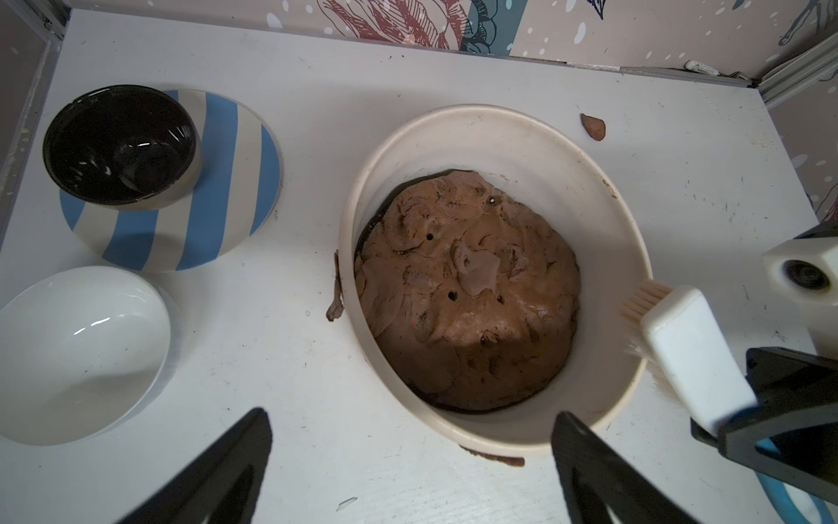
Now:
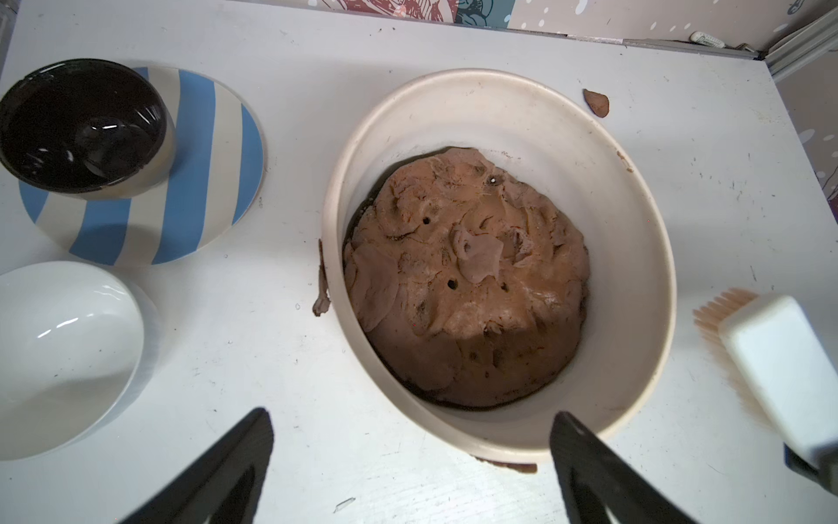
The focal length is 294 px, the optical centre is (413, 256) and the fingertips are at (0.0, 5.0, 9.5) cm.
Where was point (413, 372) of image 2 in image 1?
[415, 376]
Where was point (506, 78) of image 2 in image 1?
[503, 113]
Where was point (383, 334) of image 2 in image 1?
[388, 340]
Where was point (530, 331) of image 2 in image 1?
[524, 341]
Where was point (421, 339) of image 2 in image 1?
[423, 345]
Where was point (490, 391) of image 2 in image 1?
[485, 396]
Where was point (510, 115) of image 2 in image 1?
[508, 144]
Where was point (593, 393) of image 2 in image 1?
[580, 399]
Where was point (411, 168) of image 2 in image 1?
[417, 188]
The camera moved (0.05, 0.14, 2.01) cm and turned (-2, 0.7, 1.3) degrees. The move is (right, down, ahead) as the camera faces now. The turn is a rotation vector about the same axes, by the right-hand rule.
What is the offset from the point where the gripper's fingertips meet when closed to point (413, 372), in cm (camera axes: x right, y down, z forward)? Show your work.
Same point in image 1: (415, 376)
Lens distortion: small
With the camera's turn undone = (415, 376) rotated by (2, -0.7, -1.3) degrees = (414, 364)
Disparity in y = 364 − 372 = -8 px, too small to triangulate
Depth ≈ 19.0 cm
Right of the camera ≈ 0.0 cm
Down from the camera ≈ 7.0 cm
From the fingertips = (right, down, depth) − fingertips = (0.0, 7.0, 19.0) − (0.0, 5.0, 9.5) = (0.0, 2.0, 9.5) cm
Between the fingers? no
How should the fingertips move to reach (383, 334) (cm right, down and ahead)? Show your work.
Same point in image 1: (388, 340)
Lens distortion: small
With the camera's turn undone = (388, 340) rotated by (2, -0.7, -1.3) degrees = (386, 330)
Disparity in y = 330 − 334 = -4 px, too small to triangulate
Depth ≈ 19.0 cm
Right of the camera ≈ -2.0 cm
Down from the camera ≈ 4.7 cm
From the fingertips = (right, down, depth) − fingertips = (-2.0, 4.7, 19.0) − (0.0, 5.0, 9.5) = (-2.0, -0.3, 9.5) cm
Between the fingers? no
